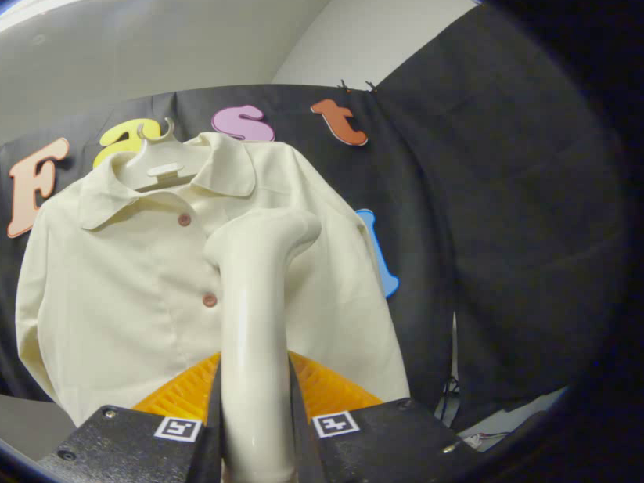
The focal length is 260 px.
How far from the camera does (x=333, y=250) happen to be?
305mm

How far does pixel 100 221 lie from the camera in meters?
0.197

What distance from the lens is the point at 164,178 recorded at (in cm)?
25.9

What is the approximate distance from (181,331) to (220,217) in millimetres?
146

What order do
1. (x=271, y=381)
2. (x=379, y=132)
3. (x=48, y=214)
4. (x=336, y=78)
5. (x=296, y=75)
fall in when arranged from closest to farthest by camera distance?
(x=271, y=381) < (x=48, y=214) < (x=379, y=132) < (x=336, y=78) < (x=296, y=75)

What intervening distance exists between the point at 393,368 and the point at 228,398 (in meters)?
0.230

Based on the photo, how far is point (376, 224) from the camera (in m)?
0.800

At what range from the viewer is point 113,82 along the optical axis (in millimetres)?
1140

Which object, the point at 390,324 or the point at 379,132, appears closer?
the point at 390,324

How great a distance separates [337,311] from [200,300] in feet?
0.481

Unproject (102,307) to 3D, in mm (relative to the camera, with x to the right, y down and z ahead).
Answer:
(-207, 76, 173)

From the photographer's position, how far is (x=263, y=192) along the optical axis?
30.4 centimetres

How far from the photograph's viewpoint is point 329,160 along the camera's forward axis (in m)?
0.818

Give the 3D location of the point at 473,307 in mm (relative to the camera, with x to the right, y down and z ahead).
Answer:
(547, 249, 759)

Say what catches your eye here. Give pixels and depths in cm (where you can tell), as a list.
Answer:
- shirt (119, 297): 18.5 cm
- hanger (158, 164)
- garment steamer (252, 328): 11.1 cm

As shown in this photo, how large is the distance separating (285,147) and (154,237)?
25.1 cm

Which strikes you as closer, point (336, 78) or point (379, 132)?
point (379, 132)

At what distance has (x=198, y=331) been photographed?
0.207m
